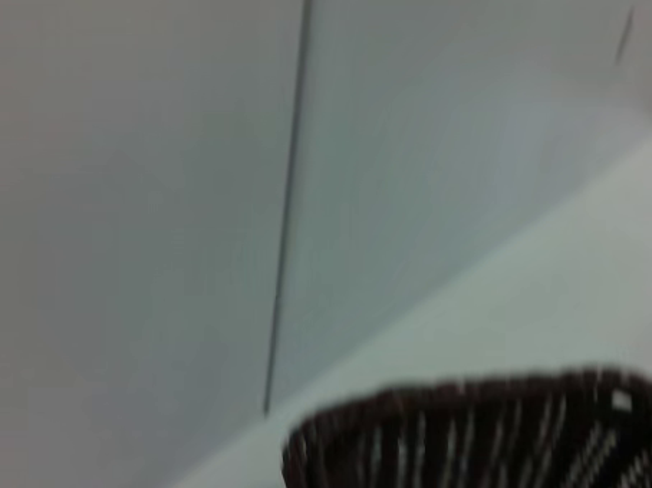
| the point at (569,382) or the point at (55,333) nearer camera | point at (55,333) |
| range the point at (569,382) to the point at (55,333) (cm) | 26.3 |
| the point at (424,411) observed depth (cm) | 43.4 |
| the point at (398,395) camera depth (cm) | 43.4 |
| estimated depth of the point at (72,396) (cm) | 38.1 |
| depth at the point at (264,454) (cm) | 51.3 |
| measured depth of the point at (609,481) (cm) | 48.6 |
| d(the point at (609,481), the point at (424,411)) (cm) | 12.6 |
